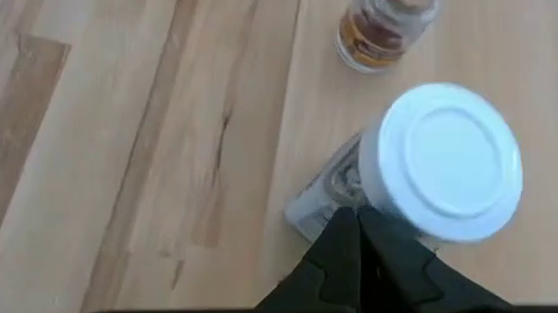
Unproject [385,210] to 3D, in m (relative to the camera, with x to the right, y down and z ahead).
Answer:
(0.029, 0.015, 0.106)

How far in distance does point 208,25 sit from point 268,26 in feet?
0.186

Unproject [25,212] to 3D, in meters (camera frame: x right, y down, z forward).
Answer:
(-0.186, 0.041, 0.317)

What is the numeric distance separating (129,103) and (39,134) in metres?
0.070

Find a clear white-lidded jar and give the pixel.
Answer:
(440, 168)

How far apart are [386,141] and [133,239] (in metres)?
0.270

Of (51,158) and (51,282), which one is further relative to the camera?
(51,158)

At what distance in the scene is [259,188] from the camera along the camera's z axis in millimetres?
353

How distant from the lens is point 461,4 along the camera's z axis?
10.33 inches

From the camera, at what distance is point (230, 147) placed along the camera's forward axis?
35.9 centimetres

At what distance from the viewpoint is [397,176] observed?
102 millimetres

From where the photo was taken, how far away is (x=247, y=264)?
334mm

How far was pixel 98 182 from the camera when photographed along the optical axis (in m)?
0.332

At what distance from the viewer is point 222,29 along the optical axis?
39.0cm

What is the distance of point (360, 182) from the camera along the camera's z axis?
0.119 metres

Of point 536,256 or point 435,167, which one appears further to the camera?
point 536,256

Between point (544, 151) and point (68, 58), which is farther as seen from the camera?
point (68, 58)
